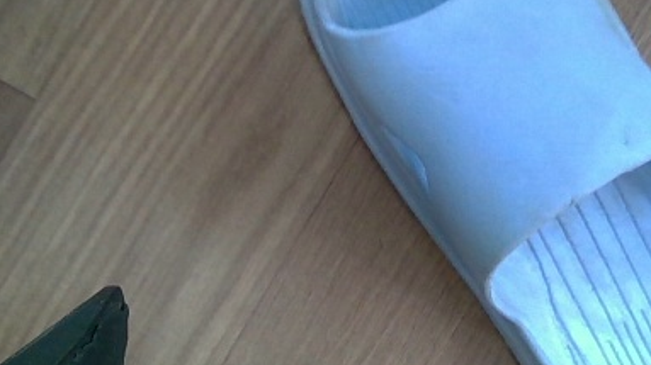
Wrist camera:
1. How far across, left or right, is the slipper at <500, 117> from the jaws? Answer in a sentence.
Taken left-right from the claw, the slipper at <500, 117> is located 3.3 cm right.
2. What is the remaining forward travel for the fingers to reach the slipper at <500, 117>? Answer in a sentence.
Depth-wise, along the approach, the slipper at <500, 117> lies in front of the fingers by 9.6 cm.
